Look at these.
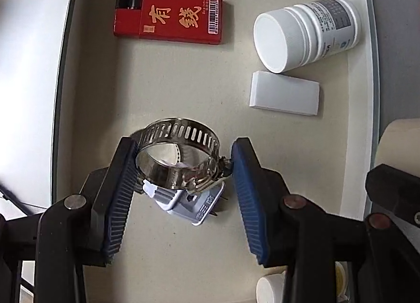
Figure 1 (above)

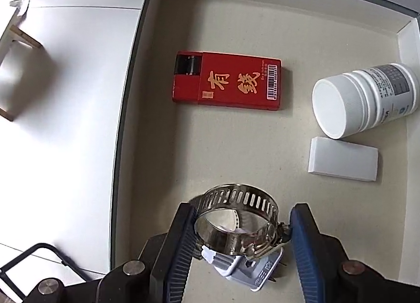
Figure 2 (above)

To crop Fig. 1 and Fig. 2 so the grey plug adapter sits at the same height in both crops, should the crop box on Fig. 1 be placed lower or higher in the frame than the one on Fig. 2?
Higher.

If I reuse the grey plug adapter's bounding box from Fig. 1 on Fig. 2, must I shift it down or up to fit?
Down.

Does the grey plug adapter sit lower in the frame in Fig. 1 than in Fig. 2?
No.

